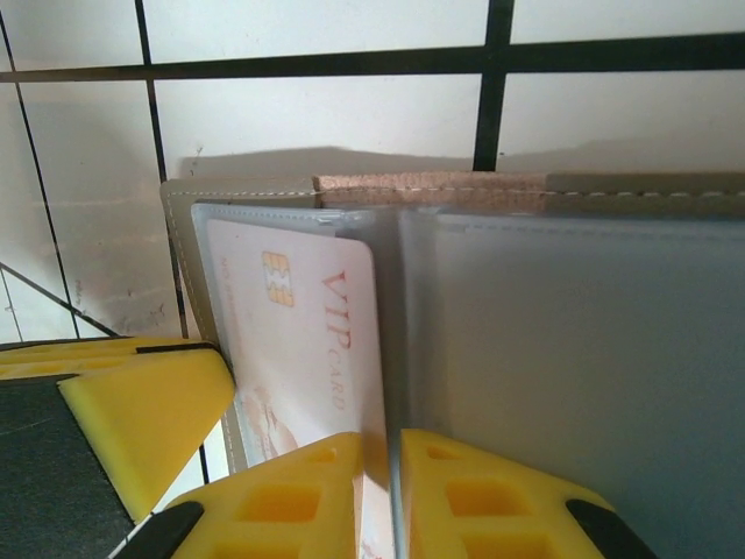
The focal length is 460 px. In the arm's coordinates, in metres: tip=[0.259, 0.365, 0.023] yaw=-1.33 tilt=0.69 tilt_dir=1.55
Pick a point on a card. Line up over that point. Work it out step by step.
Card: pixel (296, 291)
Going straight down, the gripper lands at: (382, 454)
Gap right in the picture ≈ -0.020 m
Gap up in the picture ≈ 0.032 m
Picture right, in the arm's axes = (cos(yaw), sin(yaw)) = (cos(-1.33), sin(-1.33)) = (0.238, -0.971)
Picture up, in the arm's axes = (-sin(yaw), cos(yaw)) = (0.971, 0.238)
Move = gap right · picture right + gap up · picture up = -0.020 · (0.238, -0.971) + 0.032 · (0.971, 0.238) = (0.026, 0.027) m
New position = tip + move = (0.259, 0.365) + (0.026, 0.027) = (0.285, 0.392) m
Length of the move = √(0.026² + 0.027²) = 0.037 m
Lined up to begin with (within 0.02 m)? 0.037 ≥ 0.02, so no
